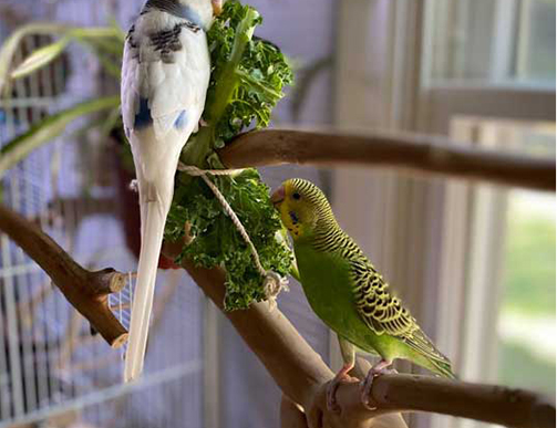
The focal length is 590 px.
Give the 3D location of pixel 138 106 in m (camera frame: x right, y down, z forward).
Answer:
(-0.05, -0.04, 0.20)

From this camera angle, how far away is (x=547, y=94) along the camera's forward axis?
0.49 meters

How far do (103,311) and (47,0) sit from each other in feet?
1.66

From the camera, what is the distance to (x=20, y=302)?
2.13ft

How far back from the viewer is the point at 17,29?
59 cm

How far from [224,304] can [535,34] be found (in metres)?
0.45

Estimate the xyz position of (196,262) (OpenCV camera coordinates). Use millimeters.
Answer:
(-34, 20, 240)

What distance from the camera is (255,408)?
37cm

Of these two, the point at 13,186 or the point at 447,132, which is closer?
the point at 447,132

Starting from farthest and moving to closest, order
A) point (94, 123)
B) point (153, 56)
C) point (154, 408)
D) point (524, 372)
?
1. point (154, 408)
2. point (94, 123)
3. point (524, 372)
4. point (153, 56)

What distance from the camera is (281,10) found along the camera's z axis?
650mm

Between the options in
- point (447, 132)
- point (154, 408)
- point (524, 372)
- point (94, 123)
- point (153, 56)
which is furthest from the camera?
point (154, 408)

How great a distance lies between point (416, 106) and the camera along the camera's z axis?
0.57 metres

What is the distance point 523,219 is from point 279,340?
182mm

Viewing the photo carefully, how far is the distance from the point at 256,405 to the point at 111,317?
0.15 m

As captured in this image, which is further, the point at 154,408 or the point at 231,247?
the point at 154,408

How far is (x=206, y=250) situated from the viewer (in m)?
0.24

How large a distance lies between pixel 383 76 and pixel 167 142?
1.29ft

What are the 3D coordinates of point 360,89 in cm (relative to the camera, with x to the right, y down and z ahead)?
(8, -12, 59)

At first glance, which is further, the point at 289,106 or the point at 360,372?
the point at 289,106

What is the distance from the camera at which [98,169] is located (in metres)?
0.69

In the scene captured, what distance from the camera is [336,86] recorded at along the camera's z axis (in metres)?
0.62

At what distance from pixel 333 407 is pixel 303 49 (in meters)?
0.51
